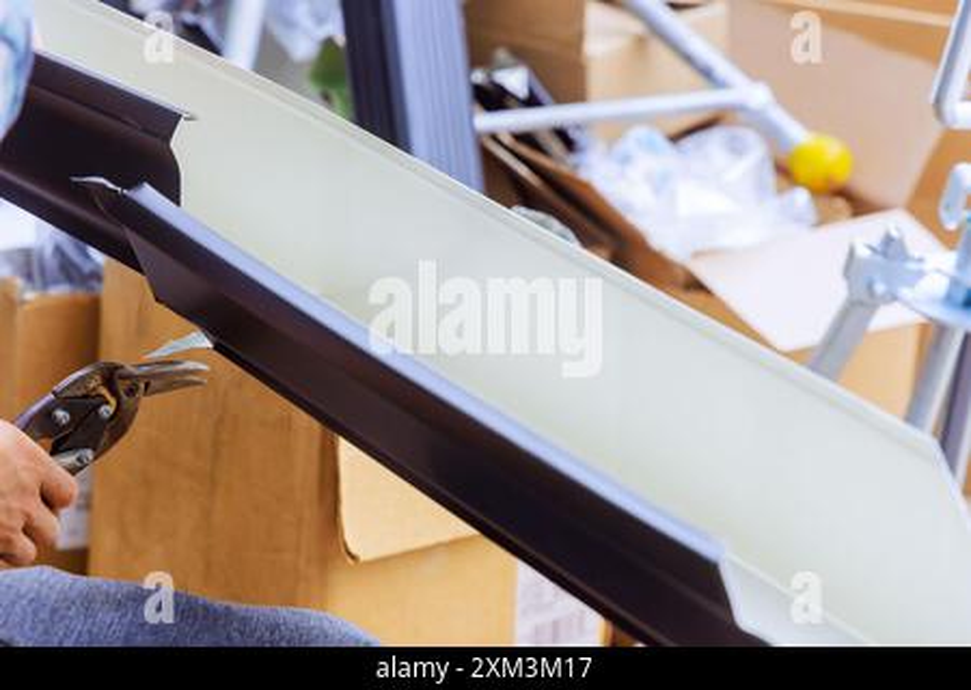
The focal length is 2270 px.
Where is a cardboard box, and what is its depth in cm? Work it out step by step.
Position in the image: (294, 514)
Edge pixels: (104, 354), (592, 643)
Apparent size = √((592 − 104)² + (643 − 354)²) = 567 px
Physical size ≈ 58.0 cm
Depth = focal length × physical size ÷ apparent size = 2270 × 58.0 ÷ 567 = 232.2 cm
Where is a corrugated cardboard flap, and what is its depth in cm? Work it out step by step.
Position in the image: (803, 279)
Edge pixels: (721, 298), (941, 246)
Apparent size = √((941 − 721)² + (298 − 246)²) = 226 px
Physical size ≈ 28.1 cm
Depth = focal length × physical size ÷ apparent size = 2270 × 28.1 ÷ 226 = 282.2 cm
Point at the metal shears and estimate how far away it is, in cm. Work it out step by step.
Position in the image: (100, 406)
Edge pixels: (35, 440), (199, 363)
Apparent size = √((199 − 35)² + (440 − 363)²) = 181 px
Physical size ≈ 14.2 cm
Depth = focal length × physical size ÷ apparent size = 2270 × 14.2 ÷ 181 = 178.1 cm
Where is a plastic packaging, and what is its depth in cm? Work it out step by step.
Position in the image: (698, 190)
Edge pixels: (577, 164), (816, 214)
Apparent size = √((816 − 577)² + (214 − 164)²) = 244 px
Physical size ≈ 33.8 cm
Depth = focal length × physical size ÷ apparent size = 2270 × 33.8 ÷ 244 = 314.5 cm
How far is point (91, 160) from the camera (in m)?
1.606
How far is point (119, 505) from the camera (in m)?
2.421
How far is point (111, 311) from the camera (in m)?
2.466
